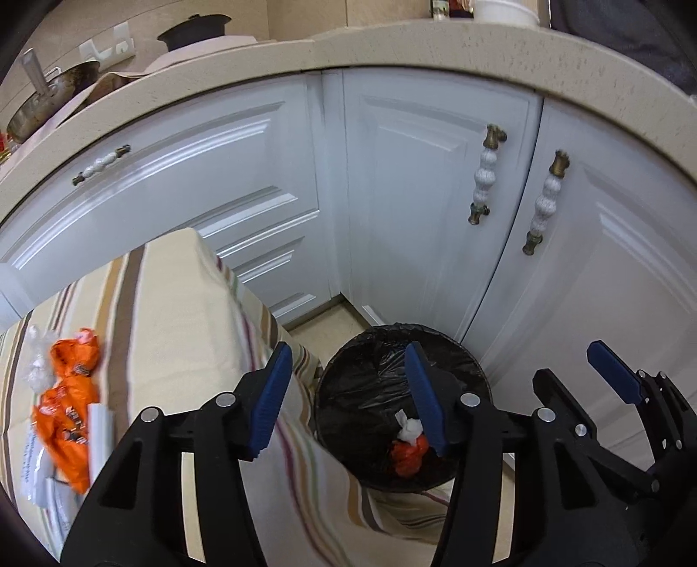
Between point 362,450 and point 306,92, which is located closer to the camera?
point 362,450

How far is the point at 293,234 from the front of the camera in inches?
23.46

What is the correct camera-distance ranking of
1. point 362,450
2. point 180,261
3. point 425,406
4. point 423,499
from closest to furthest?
point 425,406
point 180,261
point 362,450
point 423,499

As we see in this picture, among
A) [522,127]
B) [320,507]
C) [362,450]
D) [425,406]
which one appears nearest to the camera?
[425,406]

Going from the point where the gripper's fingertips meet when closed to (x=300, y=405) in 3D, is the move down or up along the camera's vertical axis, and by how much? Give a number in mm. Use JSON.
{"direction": "down", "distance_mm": 108}

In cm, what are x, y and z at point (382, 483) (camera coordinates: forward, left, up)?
(28.9, -4.4, -27.4)

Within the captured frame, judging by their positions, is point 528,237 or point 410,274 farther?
point 410,274

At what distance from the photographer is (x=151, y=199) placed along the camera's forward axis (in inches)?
13.88

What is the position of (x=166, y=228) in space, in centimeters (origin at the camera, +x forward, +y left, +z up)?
(40.1, 33.4, 9.7)

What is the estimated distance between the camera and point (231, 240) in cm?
51.1

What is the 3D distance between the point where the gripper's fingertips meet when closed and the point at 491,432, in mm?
82

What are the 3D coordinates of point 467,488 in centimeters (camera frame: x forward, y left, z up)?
(4.3, -2.7, -4.7)

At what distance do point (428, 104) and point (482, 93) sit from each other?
0.083m

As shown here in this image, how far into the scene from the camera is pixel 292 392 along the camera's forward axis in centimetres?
28.0

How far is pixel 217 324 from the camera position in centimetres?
18.8

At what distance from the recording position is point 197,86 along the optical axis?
277 mm

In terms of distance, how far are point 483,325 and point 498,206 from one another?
190mm

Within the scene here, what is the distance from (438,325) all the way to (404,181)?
0.858ft

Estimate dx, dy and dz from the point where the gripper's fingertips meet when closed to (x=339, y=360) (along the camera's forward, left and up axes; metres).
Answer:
(0.282, 0.017, -0.088)

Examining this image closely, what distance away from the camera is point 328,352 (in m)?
0.791

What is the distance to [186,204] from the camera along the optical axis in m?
0.403

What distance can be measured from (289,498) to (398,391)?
0.330 metres

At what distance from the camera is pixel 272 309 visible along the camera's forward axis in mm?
699

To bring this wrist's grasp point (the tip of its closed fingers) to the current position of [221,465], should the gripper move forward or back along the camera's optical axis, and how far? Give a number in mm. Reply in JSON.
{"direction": "back", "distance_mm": 81}

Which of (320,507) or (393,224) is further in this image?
(393,224)

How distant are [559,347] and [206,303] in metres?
0.396

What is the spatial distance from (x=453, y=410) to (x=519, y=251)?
268 mm
